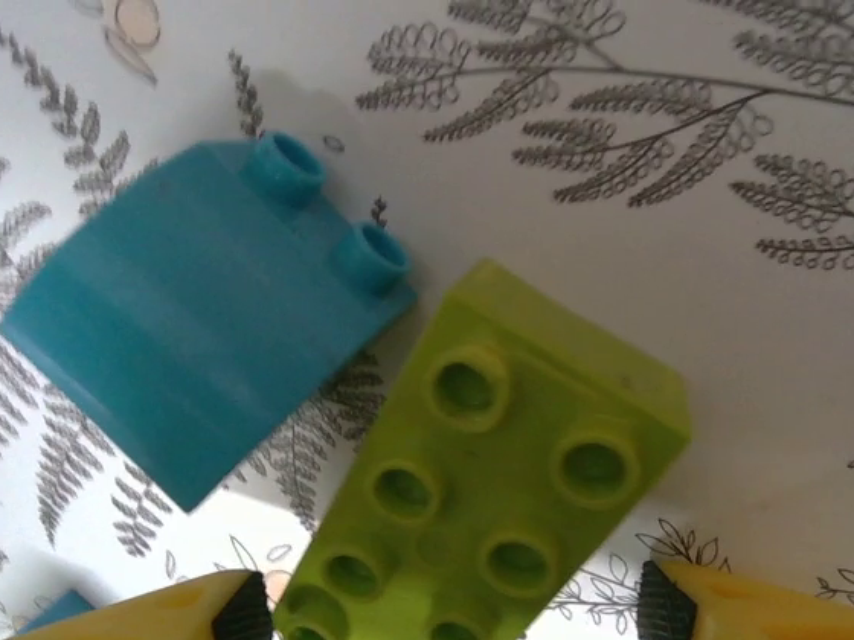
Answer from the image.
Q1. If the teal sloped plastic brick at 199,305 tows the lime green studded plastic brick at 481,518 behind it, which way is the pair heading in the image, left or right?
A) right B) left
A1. B

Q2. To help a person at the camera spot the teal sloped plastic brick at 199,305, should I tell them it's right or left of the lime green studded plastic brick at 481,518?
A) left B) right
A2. A

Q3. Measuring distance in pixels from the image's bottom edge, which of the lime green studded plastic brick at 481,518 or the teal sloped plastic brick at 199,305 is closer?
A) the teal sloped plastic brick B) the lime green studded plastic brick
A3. B

